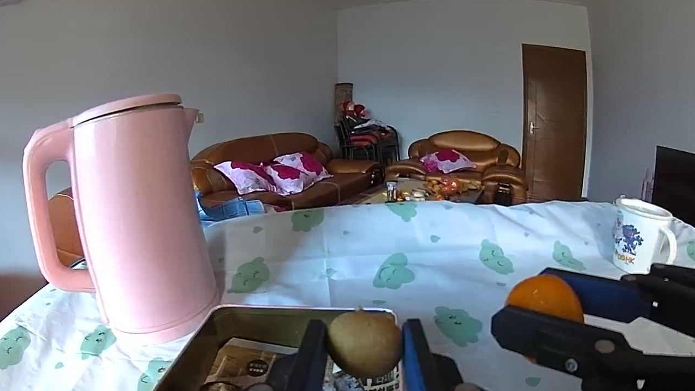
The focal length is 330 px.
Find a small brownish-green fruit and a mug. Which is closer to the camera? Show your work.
Small brownish-green fruit: at (366, 341), depth ≈ 10.6 cm
Mug: at (641, 230), depth ≈ 34.7 cm
Compare the depths: 10.6 < 34.7
Answer: small brownish-green fruit
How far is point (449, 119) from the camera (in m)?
4.097
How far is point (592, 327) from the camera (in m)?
0.091
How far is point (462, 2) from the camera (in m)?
3.465
